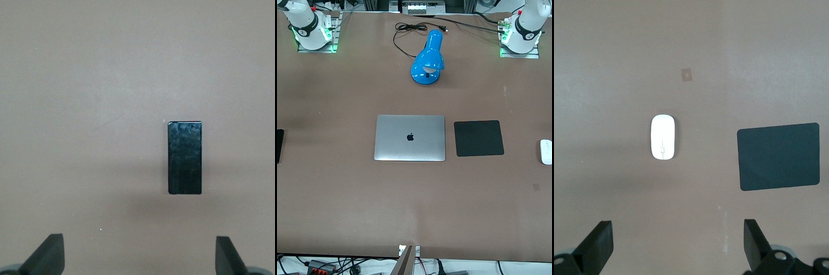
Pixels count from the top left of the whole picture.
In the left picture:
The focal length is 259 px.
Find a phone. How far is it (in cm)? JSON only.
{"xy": [184, 157], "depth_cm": 55.2}
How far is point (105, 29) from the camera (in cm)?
53.3
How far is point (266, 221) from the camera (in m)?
0.570
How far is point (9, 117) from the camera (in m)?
0.550
